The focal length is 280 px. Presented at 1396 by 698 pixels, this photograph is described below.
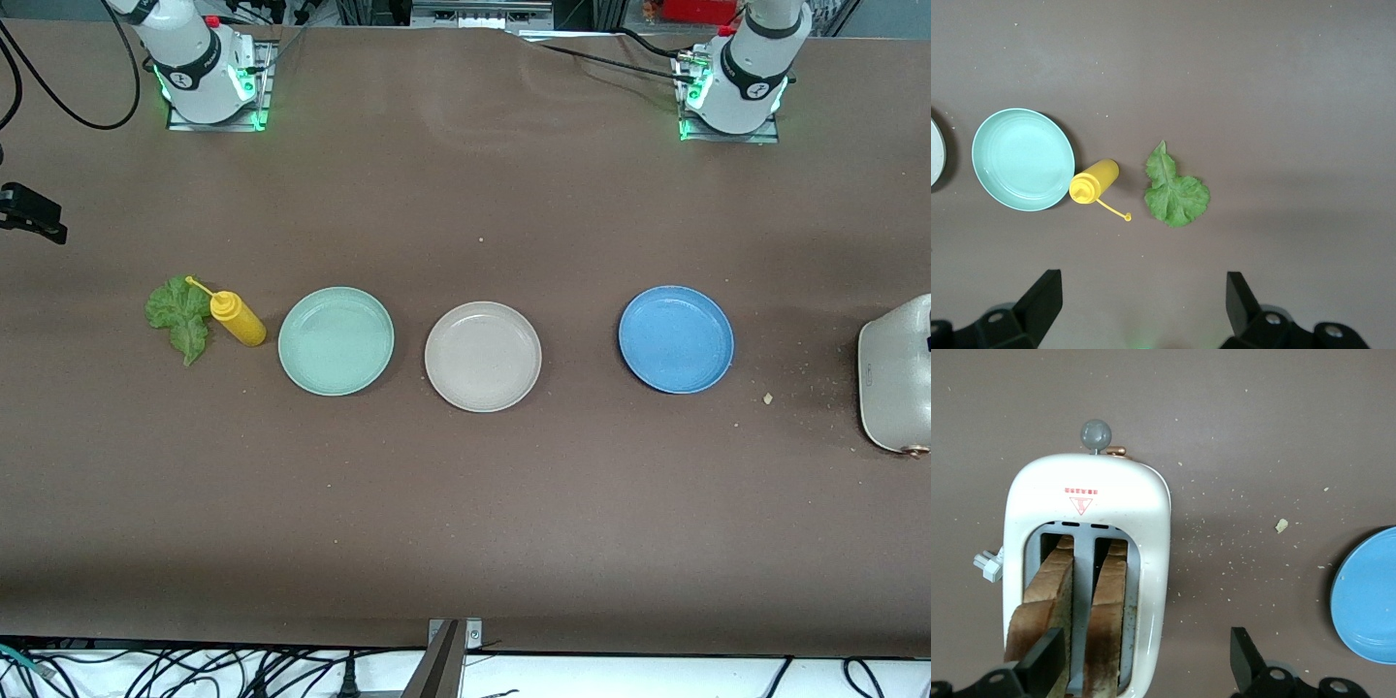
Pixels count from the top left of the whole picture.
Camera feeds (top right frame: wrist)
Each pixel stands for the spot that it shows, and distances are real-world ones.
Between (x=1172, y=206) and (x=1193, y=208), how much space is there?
0.138 feet

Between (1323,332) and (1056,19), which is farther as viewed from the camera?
(1056,19)

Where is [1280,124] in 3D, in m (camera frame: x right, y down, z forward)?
(0.211, -0.094, 0.515)

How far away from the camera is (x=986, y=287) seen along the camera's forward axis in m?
0.628

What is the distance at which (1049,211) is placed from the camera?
0.577m

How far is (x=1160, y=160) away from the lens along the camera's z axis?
53.3 cm

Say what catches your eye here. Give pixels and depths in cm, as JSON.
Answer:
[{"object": "lettuce", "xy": [1174, 192], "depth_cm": 54.4}]

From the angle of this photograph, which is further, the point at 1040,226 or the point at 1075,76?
the point at 1040,226

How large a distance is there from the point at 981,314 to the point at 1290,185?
73.9 centimetres

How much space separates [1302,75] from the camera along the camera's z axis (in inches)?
19.43

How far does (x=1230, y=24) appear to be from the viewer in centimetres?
47.9

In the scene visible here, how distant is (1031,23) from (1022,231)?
0.405 m

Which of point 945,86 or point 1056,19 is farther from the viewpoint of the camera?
point 945,86

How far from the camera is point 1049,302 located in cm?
13.5

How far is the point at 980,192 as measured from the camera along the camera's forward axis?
57.5 centimetres

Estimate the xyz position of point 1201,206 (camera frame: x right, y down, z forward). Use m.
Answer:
(0.070, 0.061, 0.554)

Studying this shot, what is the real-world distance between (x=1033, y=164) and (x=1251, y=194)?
430 mm

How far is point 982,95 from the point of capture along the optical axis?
527 millimetres
